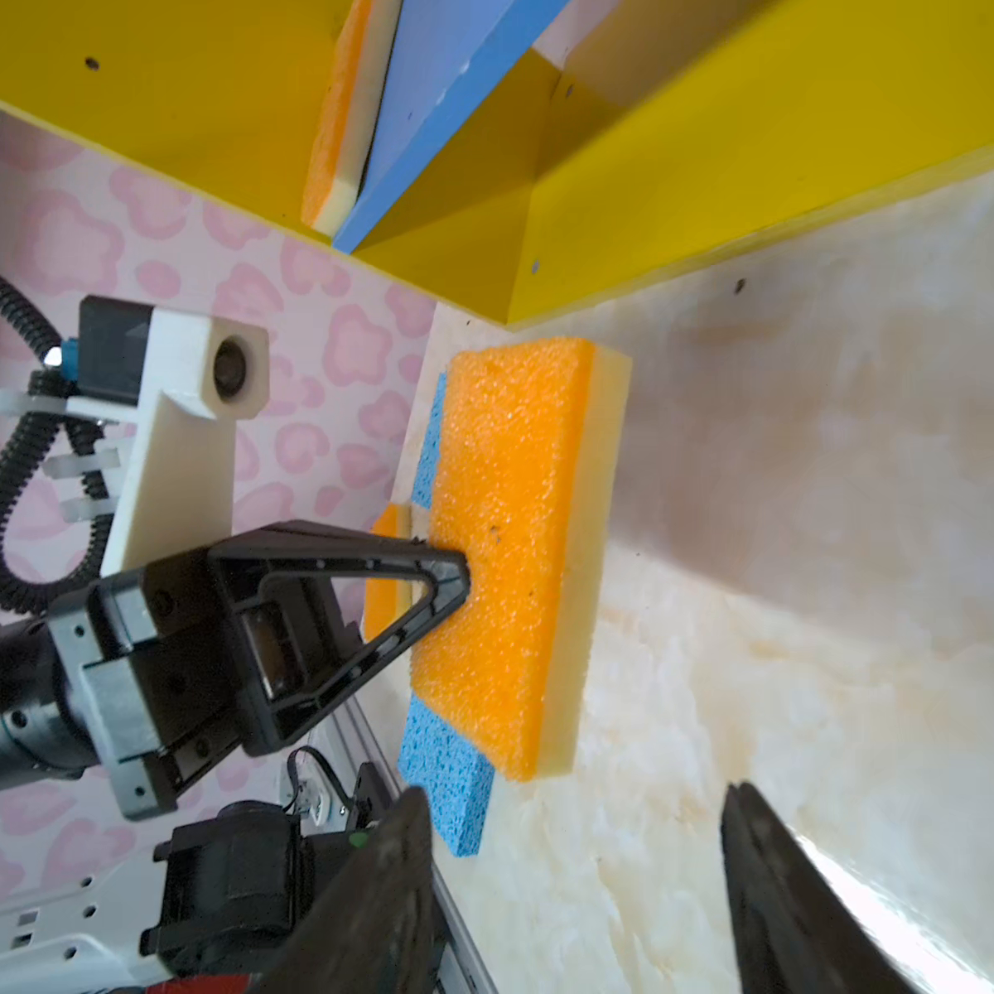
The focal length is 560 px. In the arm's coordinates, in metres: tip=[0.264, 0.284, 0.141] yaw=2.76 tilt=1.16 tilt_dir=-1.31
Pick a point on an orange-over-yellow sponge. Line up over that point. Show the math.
Orange-over-yellow sponge: pixel (531, 426)
Where the gripper would land: (925, 774)
Offset right in the picture: about -0.037 m
Offset up in the picture: about 0.090 m
Picture right, in the arm's axes = (cos(yaw), sin(yaw)) = (cos(2.76), sin(2.76)) = (-0.928, 0.372)
Picture up, in the arm's axes = (-sin(yaw), cos(yaw)) = (-0.372, -0.928)
Move = offset right * picture right + offset up * picture up = -0.037 * (-0.928, 0.372) + 0.090 * (-0.372, -0.928) = (0.001, -0.097) m
New position = tip + move = (0.264, 0.284) + (0.001, -0.097) = (0.265, 0.187) m
Distance to move = sqrt(0.001^2 + (-0.097)^2) = 0.097 m
Lined up before moving (within 0.02 m)? 0.097 >= 0.02, so no
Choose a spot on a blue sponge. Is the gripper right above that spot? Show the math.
Blue sponge: pixel (442, 764)
Where the gripper would land: (925, 774)
Offset right in the picture: about -0.305 m
Offset up in the picture: about -0.008 m
Picture right, in the arm's axes = (cos(yaw), sin(yaw)) = (cos(2.76), sin(2.76)) = (-0.928, 0.372)
Picture up, in the arm's axes = (-sin(yaw), cos(yaw)) = (-0.372, -0.928)
Move = offset right * picture right + offset up * picture up = -0.305 * (-0.928, 0.372) + (-0.008) * (-0.372, -0.928) = (0.286, -0.106) m
New position = tip + move = (0.264, 0.284) + (0.286, -0.106) = (0.550, 0.178) m
Distance to move = sqrt(0.286^2 + (-0.106)^2) = 0.305 m
Lined up (within 0.02 m)? 0.305 >= 0.02, so no
